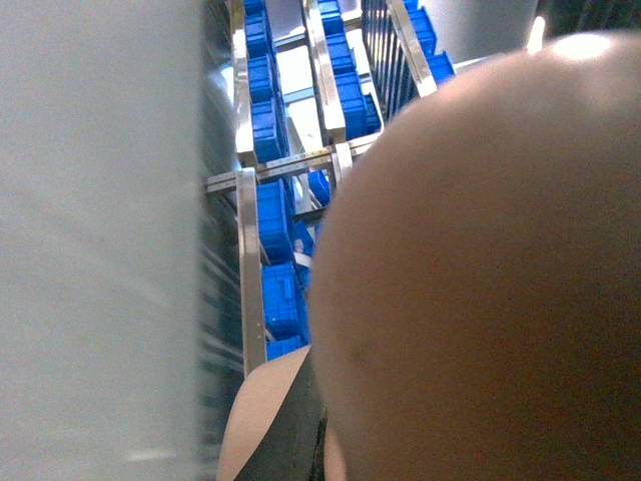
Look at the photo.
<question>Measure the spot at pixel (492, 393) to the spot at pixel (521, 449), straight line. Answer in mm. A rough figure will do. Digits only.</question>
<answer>7</answer>
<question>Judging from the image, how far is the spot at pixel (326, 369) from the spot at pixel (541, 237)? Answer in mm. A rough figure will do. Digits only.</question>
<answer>35</answer>
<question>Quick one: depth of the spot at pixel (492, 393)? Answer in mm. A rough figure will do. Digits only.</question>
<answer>48</answer>
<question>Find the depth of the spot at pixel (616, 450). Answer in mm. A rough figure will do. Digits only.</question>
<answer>45</answer>
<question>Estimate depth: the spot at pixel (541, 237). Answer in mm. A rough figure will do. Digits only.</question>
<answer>48</answer>
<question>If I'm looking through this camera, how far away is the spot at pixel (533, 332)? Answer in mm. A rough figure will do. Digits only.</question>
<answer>47</answer>
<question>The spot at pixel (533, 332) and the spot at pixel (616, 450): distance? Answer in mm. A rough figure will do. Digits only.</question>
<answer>16</answer>
